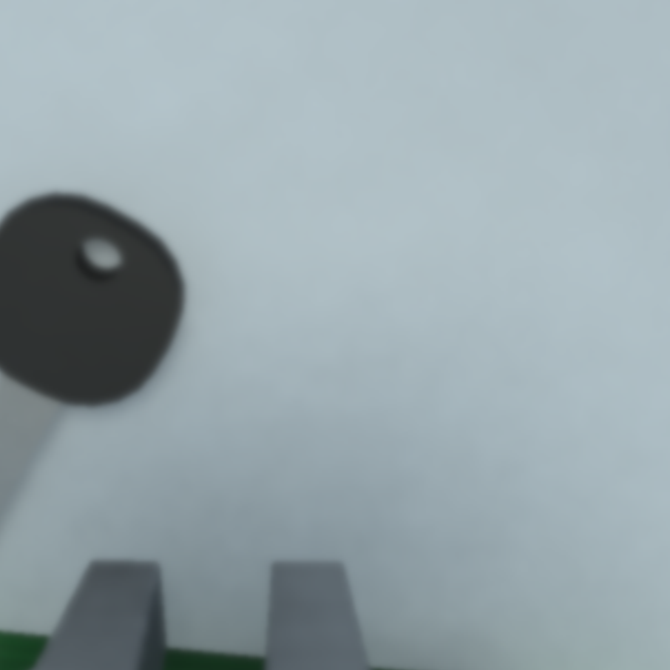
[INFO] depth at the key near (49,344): 105 mm.
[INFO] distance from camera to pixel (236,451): 113 mm.
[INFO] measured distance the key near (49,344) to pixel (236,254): 19 mm.
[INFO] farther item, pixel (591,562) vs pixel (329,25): Pixel (591,562).
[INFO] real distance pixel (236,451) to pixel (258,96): 35 mm.
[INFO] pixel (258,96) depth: 98 mm.
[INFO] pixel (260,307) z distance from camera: 107 mm.
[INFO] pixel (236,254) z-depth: 104 mm.
